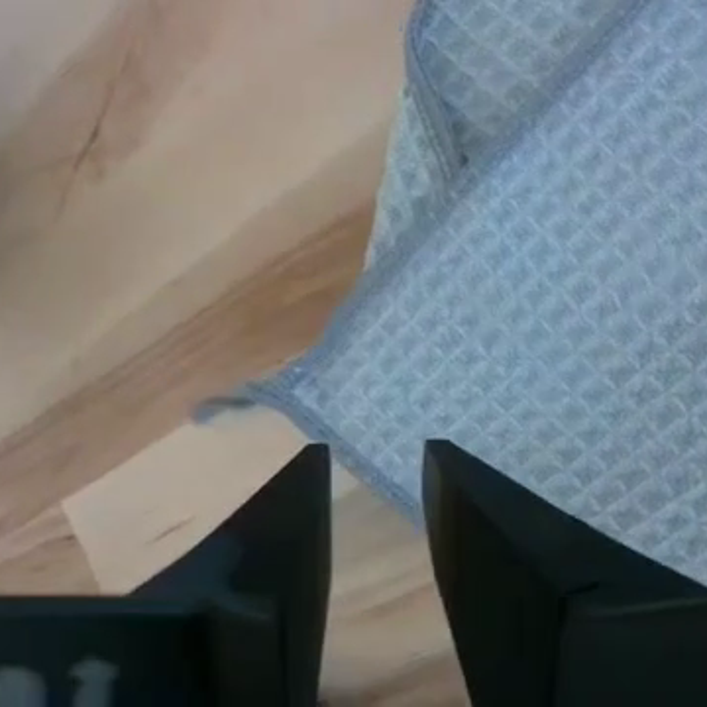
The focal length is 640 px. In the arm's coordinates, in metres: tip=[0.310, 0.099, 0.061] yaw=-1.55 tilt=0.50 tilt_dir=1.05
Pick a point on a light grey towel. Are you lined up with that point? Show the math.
Light grey towel: pixel (637, 315)
Where the gripper would land: (465, 404)
Error right in the picture ≈ 0.043 m
Error up in the picture ≈ 0.025 m
Picture right, in the arm's axes = (cos(yaw), sin(yaw)) = (cos(-1.55), sin(-1.55)) = (0.021, -1.000)
Picture up, in the arm's axes = (-sin(yaw), cos(yaw)) = (1.000, 0.021)
Move = error right · picture right + error up · picture up = 0.043 · (0.021, -1.000) + 0.025 · (1.000, 0.021) = (0.026, -0.042) m
Goal = tip + move = (0.310, 0.099) + (0.026, -0.042) = (0.336, 0.057) m
Length of the move = √(0.026² + (-0.042)²) = 0.049 m
Lined up (within 0.02 m)? 0.049 ≥ 0.02, so no
